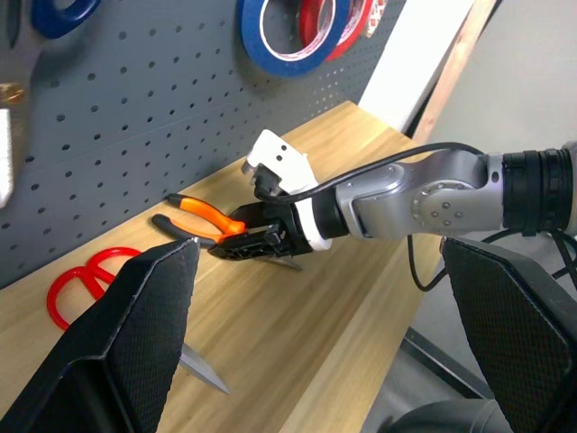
Which is farther from the spot the photo was taken from, the point at (x=78, y=165) or the point at (x=115, y=334)? Answer: The point at (x=78, y=165).
What depth would a depth sensor at the camera report for the point at (x=263, y=280)? (in centimeters) Answer: Its depth is about 35.4 centimetres.
What's nearer the camera in this picture, the point at (x=223, y=330) or the point at (x=202, y=161)? Answer: Pretty sure it's the point at (x=223, y=330).
how far away is the point at (x=297, y=66) from the camera in this shot
(in centimeters) Answer: It's 37.8 centimetres away.
How far would I have to move to get from the point at (x=223, y=330) to the point at (x=115, y=334) in a straight line? (in centimeters) Answer: roughly 26.2 centimetres
How much distance separates the camera from the point at (x=421, y=201)? (in centimeters) Answer: It's roughly 26.3 centimetres from the lens.
